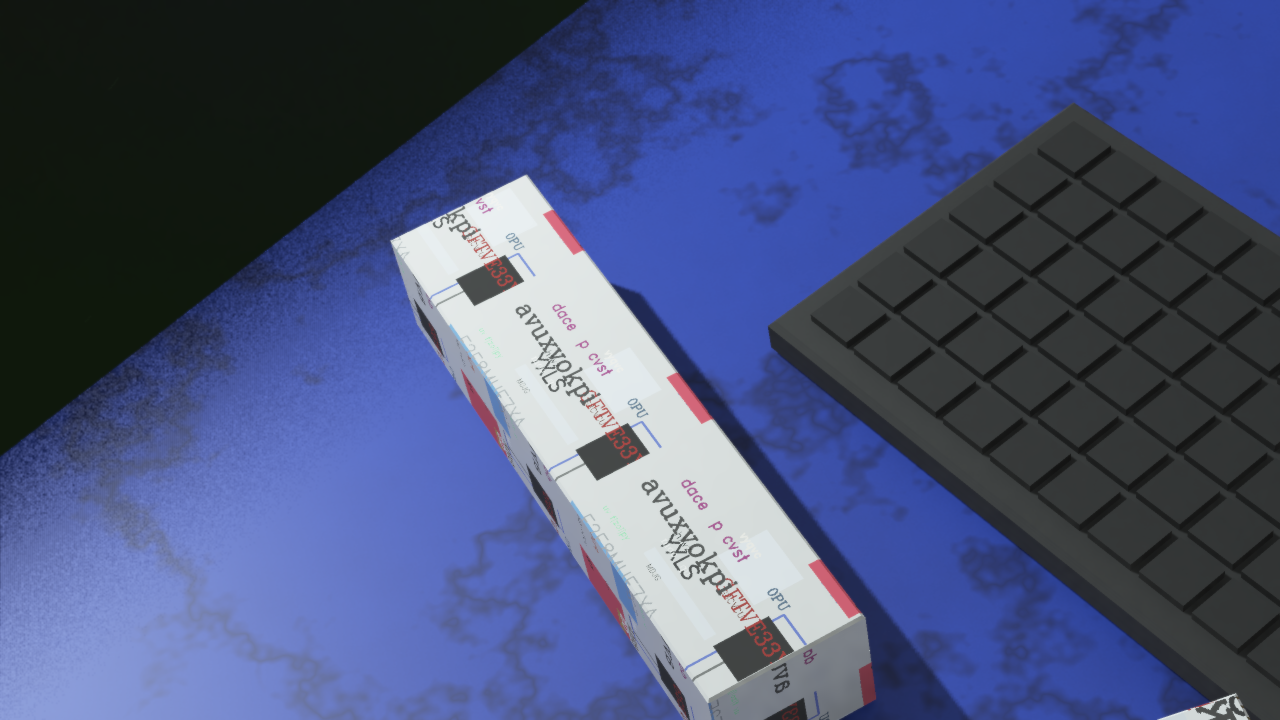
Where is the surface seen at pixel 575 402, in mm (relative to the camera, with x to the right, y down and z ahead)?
(-18, 12, 714)

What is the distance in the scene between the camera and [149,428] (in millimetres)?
786

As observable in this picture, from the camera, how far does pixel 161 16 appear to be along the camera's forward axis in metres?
1.21

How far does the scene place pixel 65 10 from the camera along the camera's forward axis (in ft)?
3.83

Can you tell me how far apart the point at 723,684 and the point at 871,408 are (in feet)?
0.40

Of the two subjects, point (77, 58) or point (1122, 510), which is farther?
point (77, 58)

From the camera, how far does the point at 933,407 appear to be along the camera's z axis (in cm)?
72.5

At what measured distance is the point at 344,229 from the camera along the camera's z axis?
32.69 inches

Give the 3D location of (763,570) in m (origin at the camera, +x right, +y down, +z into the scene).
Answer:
(0.033, 0.056, 0.668)

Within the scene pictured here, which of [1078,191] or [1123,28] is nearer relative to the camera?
[1078,191]

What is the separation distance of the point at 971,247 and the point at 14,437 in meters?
0.67

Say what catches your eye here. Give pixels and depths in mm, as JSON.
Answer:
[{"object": "box", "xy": [633, 469], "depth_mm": 696}]

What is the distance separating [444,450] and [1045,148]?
20.9 centimetres

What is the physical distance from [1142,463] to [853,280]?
112mm

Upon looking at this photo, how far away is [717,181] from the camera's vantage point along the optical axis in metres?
0.82

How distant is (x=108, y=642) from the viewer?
734 millimetres

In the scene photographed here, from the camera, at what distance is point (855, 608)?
0.66m

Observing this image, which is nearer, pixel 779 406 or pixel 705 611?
pixel 705 611
